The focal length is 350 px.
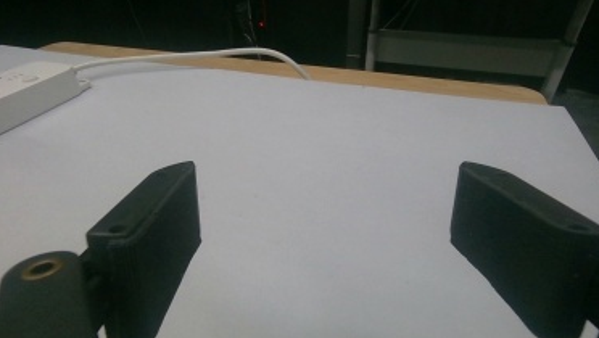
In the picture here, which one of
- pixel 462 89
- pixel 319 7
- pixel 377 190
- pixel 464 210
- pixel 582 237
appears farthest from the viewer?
pixel 319 7

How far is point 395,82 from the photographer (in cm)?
45.2

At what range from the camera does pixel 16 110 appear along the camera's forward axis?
0.33 meters

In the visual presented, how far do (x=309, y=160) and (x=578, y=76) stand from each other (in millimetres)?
2284

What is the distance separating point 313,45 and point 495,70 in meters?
0.95

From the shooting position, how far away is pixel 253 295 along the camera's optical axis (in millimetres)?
184

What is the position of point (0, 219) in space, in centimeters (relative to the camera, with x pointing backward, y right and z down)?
(-22.8, -20.2, 3.4)

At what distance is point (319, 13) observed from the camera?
6.243 ft

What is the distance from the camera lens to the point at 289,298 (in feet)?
0.60

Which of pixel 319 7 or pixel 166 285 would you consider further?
pixel 319 7

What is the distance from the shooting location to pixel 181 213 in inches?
3.22

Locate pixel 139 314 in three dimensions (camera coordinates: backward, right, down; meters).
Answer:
(-0.064, -0.030, 0.027)

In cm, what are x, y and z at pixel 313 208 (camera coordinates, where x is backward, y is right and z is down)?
(-23.6, 0.9, 2.6)

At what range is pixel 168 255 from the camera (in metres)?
0.07

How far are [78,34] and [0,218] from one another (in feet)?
4.54

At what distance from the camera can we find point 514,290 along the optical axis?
8.1 cm

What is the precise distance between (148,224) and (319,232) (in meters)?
0.16

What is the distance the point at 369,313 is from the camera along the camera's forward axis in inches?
6.93

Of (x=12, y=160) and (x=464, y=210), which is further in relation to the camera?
(x=12, y=160)

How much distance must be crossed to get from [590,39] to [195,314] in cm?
237.0

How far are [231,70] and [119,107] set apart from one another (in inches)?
6.43

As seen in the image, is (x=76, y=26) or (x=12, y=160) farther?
(x=76, y=26)

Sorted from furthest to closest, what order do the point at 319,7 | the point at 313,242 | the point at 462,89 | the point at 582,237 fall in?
the point at 319,7 → the point at 462,89 → the point at 313,242 → the point at 582,237
